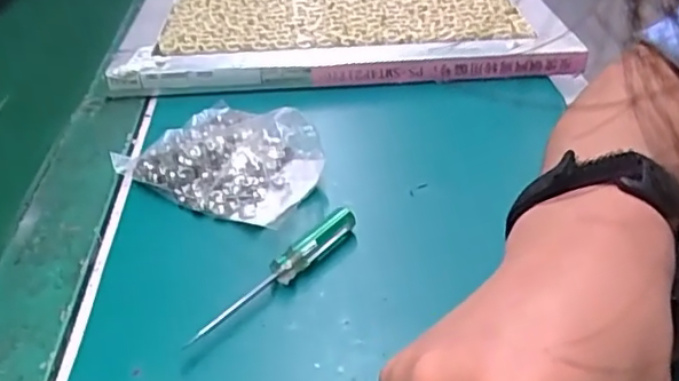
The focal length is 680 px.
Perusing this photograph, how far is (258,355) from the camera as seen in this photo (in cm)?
30.2

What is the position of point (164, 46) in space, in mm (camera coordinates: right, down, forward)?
(-136, -112, 530)

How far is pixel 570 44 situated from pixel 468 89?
0.085 m

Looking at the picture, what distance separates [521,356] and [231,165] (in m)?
0.266

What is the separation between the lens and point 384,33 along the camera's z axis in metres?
0.546

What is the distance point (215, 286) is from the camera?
339 millimetres

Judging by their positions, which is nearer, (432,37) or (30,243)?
(30,243)

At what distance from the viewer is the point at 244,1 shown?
614 mm

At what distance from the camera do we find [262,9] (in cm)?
59.5

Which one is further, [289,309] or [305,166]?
[305,166]

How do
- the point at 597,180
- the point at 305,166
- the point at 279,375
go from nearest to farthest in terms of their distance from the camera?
the point at 597,180 → the point at 279,375 → the point at 305,166

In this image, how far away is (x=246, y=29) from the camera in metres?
0.557

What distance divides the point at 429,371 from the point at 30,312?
22.1 centimetres

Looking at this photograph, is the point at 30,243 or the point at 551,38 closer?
the point at 30,243

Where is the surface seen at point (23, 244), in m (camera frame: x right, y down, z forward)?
(-0.172, 0.029, 0.371)

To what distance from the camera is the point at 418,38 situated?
537 mm

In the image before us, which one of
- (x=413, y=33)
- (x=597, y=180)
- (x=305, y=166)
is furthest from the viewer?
(x=413, y=33)

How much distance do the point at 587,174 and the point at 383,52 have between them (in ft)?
0.930

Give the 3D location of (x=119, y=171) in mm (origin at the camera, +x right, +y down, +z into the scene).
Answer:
(-136, -12, 422)

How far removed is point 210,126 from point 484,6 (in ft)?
0.905

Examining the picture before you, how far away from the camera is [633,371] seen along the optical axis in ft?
0.628

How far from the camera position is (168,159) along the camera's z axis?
41.2cm

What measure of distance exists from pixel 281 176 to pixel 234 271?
84 millimetres
